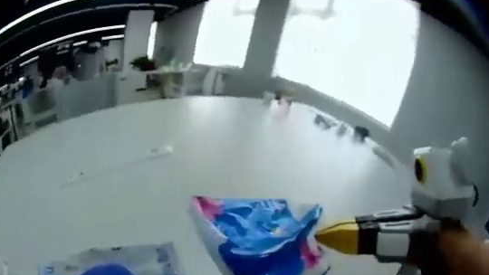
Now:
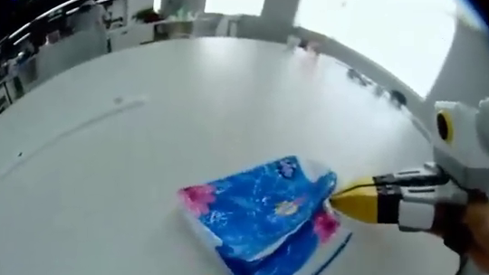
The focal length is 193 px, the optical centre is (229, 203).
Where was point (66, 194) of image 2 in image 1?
[138, 197]
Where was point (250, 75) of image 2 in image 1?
[235, 134]
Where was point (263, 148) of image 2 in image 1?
[243, 179]
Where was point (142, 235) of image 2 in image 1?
[190, 213]
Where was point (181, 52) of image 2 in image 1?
[185, 113]
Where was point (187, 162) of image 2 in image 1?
[206, 185]
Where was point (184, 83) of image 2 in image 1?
[194, 141]
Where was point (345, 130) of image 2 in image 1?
[297, 166]
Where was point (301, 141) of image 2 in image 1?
[265, 175]
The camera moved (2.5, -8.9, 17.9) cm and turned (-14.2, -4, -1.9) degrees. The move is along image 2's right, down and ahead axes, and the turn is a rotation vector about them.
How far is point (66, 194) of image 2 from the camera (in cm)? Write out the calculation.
Same point in image 1: (138, 197)
Lens distortion: too large to triangulate
Estimated depth ~ 14.4 cm
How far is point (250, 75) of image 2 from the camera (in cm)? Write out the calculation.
Same point in image 1: (235, 134)
Lens distortion: too large to triangulate
Estimated depth ~ 34.6 cm
